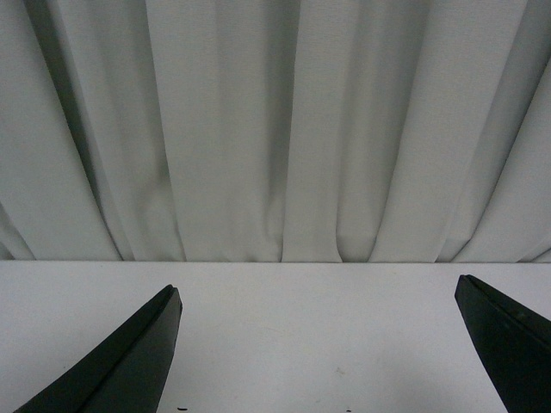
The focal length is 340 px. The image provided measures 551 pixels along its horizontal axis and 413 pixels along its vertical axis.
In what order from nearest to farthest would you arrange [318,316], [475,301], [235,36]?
1. [475,301]
2. [235,36]
3. [318,316]

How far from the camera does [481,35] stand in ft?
1.001

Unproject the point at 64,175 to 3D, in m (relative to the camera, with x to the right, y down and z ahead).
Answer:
(-0.261, -0.043, 0.420)

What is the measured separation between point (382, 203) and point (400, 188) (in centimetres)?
4.0

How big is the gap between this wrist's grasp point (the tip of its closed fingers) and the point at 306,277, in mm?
387

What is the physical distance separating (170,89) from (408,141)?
0.841 ft

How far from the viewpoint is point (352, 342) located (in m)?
0.389

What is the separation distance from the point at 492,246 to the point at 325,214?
242 millimetres

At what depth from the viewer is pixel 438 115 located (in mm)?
347

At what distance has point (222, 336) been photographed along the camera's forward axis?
1.302ft

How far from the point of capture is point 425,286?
46.2cm

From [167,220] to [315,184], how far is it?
21.2 cm

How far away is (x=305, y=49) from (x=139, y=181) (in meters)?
0.256

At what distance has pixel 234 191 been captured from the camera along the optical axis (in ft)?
1.401

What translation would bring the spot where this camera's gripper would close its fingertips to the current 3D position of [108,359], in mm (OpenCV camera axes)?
(-42, 8, -31)

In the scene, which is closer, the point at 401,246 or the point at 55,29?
the point at 55,29

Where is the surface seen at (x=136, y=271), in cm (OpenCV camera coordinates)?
(-19.9, 8.7, 48.9)

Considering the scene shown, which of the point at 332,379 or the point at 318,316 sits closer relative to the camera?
the point at 332,379

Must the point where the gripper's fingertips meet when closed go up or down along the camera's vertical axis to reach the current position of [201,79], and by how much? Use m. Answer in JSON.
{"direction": "up", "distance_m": 0.155}

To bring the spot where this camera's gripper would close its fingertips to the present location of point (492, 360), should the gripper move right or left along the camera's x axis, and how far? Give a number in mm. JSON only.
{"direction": "right", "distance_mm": 47}

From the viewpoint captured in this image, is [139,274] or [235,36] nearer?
[235,36]

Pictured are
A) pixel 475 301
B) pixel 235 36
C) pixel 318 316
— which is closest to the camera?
pixel 475 301

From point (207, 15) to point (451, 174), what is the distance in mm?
304

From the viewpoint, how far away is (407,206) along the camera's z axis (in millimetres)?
420

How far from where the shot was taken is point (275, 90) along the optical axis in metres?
0.368

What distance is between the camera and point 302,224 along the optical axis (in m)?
0.451

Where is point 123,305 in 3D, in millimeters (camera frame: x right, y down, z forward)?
(-194, 122, 435)
